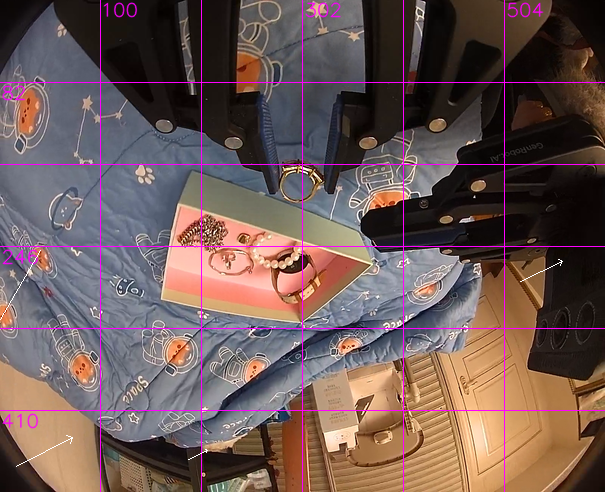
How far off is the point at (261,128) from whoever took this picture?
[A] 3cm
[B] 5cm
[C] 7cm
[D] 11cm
C
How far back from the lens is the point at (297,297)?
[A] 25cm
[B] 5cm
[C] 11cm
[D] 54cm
A
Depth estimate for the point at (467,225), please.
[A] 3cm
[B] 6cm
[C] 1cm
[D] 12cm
D
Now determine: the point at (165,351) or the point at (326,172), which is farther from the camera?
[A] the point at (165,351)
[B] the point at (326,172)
A
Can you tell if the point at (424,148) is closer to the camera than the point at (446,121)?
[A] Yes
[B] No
B
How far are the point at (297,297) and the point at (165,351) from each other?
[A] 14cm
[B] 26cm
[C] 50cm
B
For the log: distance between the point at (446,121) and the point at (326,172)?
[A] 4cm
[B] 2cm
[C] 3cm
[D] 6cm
D
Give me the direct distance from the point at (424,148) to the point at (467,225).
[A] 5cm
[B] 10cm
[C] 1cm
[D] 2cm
B
